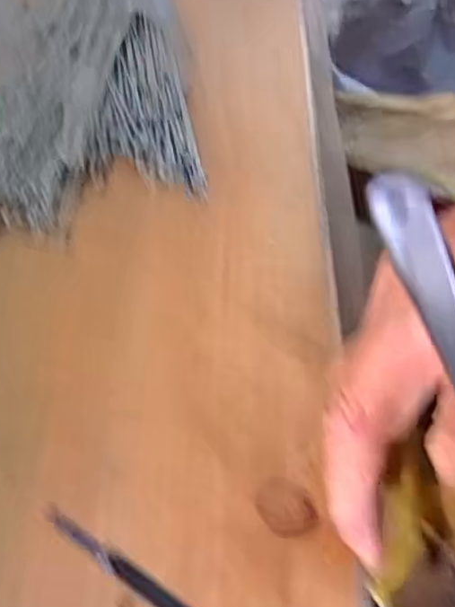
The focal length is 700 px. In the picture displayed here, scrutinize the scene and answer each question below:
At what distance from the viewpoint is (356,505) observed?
0.635 feet

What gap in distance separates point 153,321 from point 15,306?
0.055 metres

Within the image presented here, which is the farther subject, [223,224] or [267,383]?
[223,224]

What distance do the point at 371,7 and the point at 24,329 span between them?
51.7cm

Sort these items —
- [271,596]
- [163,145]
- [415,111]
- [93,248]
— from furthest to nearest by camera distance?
[415,111] → [163,145] → [93,248] → [271,596]

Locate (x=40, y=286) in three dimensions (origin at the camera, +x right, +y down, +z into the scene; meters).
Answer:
(-0.075, -0.007, 0.277)

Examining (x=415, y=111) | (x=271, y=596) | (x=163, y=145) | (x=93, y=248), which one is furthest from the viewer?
(x=415, y=111)

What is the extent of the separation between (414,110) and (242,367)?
0.254 metres

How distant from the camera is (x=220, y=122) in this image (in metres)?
0.351

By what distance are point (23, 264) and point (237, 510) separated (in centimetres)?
13.0

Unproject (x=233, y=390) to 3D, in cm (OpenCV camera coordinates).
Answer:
(0.2, 3.2, 25.7)

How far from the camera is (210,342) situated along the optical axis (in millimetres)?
267

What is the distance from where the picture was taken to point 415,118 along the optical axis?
439 mm

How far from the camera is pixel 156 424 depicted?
0.250m

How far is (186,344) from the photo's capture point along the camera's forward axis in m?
0.267

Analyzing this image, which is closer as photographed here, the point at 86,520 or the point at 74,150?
the point at 86,520

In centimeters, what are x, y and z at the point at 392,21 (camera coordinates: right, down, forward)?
(15.9, -27.3, 67.6)

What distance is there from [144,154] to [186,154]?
19 millimetres

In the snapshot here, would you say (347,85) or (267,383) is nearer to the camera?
(267,383)

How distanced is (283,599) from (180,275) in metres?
0.128

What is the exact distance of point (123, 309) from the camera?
27.3 cm

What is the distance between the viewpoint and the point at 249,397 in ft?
0.841

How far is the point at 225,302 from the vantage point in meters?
0.277
